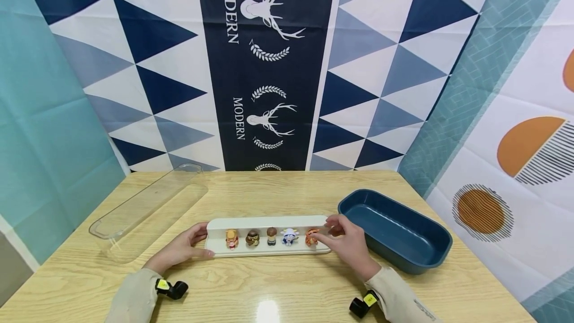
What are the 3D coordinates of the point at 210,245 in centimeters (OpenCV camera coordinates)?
(-16.4, 22.0, 50.3)

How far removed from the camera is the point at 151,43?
1.686ft

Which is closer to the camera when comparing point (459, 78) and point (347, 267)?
point (347, 267)

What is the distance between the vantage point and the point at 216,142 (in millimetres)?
718

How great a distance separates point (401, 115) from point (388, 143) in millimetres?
116

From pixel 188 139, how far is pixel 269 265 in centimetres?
48.9

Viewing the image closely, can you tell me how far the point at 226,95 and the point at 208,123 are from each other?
11.9 cm

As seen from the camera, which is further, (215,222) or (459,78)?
(459,78)

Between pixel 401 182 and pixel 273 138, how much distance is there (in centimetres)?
49.2

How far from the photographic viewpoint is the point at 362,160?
30.80 inches

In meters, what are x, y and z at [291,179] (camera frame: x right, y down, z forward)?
(0.041, 0.072, 0.766)

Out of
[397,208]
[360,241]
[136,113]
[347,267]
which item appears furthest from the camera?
[136,113]

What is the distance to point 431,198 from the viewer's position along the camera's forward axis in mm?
693

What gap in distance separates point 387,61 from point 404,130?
9.97 inches

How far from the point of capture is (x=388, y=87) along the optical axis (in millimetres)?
607

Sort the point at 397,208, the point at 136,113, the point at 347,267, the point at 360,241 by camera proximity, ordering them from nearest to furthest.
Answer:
1. the point at 360,241
2. the point at 347,267
3. the point at 397,208
4. the point at 136,113

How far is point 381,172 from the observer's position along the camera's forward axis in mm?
810

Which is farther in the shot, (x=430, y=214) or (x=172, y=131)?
(x=172, y=131)

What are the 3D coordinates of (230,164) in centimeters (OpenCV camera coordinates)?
(-18.3, 1.3, 78.2)

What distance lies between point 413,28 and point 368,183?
1.654ft

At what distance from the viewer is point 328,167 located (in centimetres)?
81.7

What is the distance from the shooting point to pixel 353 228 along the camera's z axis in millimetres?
439

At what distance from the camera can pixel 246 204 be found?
65.0cm
